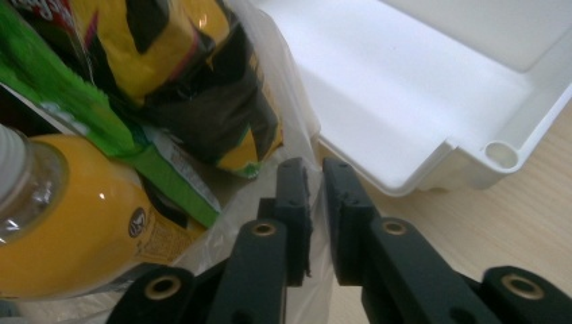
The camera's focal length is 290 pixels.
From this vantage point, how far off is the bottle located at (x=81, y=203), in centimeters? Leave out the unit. 9.2
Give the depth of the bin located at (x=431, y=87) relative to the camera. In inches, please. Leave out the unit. 10.7
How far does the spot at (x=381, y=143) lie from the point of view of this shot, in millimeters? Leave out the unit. 248
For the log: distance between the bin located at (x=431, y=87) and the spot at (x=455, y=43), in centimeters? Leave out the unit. 6.5
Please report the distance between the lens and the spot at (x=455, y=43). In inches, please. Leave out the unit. 11.6
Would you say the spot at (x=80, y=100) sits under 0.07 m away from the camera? no
